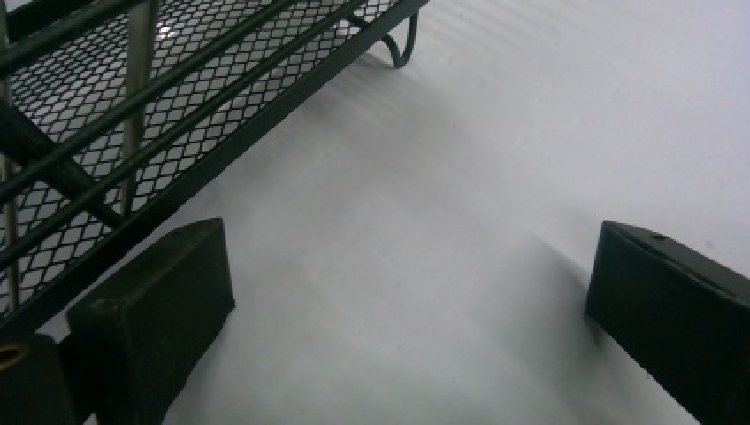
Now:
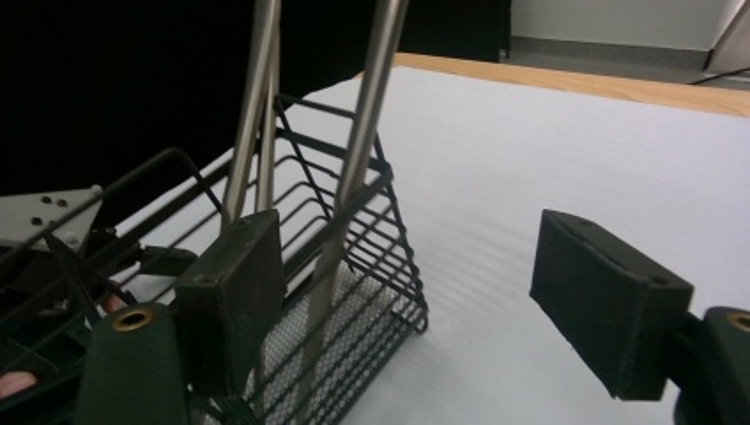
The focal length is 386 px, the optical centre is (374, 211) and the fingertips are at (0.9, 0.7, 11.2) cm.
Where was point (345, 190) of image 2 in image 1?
out of view
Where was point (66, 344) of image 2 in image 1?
out of view
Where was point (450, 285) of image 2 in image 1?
[448, 8]
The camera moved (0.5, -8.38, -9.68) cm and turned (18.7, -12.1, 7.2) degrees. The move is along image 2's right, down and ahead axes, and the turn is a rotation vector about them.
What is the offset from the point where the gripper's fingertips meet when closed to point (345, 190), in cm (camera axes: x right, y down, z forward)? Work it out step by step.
In image 1: out of view, so can't triangulate
Depth ≈ 14.8 cm
Right of the camera = (x − centre x) × depth ÷ focal length = (345 − 374) × 14.8 ÷ 386 = -1.1 cm
Down from the camera = (y − centre y) × depth ÷ focal length = (190 − 211) × 14.8 ÷ 386 = -0.8 cm
Offset = (right, down, depth) − fingertips = (-1.1, -0.8, 14.8) − (0.9, 0.7, 11.2) = (-2.0, -1.5, 3.6) cm
Would closing now pinch that exact spot? no
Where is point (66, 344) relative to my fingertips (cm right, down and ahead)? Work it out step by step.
In image 1: out of view, so can't triangulate
Depth ≈ 21.2 cm
Right of the camera ≈ -17.1 cm
Down from the camera ≈ 7.4 cm
Offset = (right, down, depth) − fingertips = (-17.1, 7.4, 21.2) − (0.9, 0.7, 11.2) = (-18.0, 6.7, 10.0) cm
Would closing now pinch that exact spot? no
